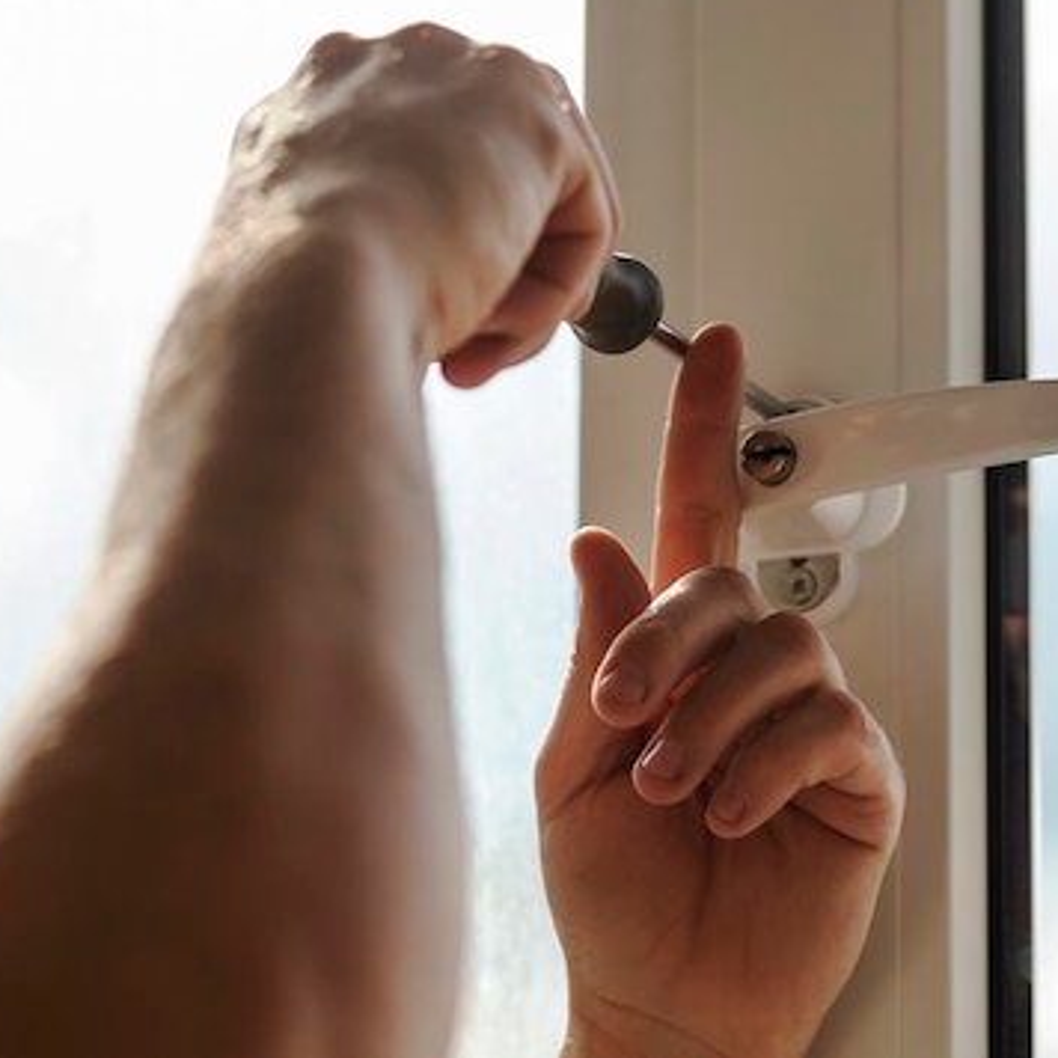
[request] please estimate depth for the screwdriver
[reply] 96.0 cm
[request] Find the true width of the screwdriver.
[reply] 2.3 cm
